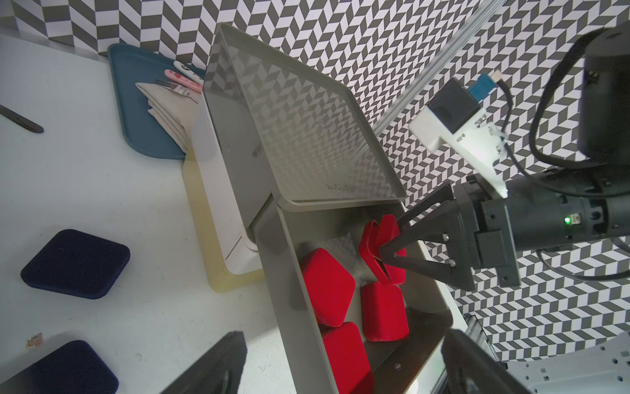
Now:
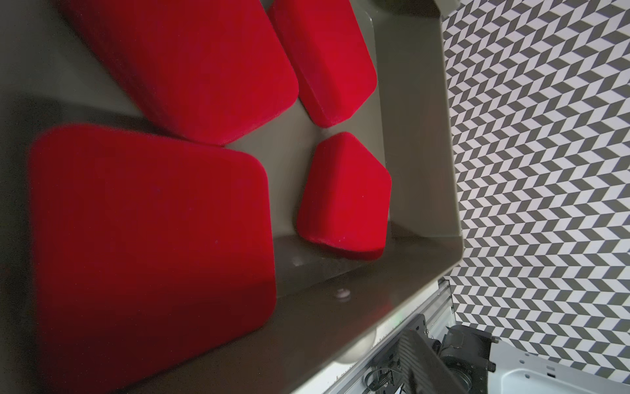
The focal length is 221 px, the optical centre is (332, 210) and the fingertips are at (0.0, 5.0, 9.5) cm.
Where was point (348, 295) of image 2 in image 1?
[400, 366]
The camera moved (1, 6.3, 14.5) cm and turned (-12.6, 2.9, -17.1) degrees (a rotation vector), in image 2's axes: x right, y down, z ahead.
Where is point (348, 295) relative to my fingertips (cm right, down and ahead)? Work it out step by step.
Same point in image 1: (400, 366)
Lens distortion: small, but non-square pixels can throw off triangulation
Estimated depth ~ 10.9 cm
Right of the camera ~ 0.8 cm
Down from the camera ~ 3.9 cm
Offset = (right, down, depth) - fingertips = (0.8, 3.9, 10.9) - (0.0, 5.0, 9.5) = (0.8, -1.1, 1.4) cm
Is that point where the fingertips would close? no
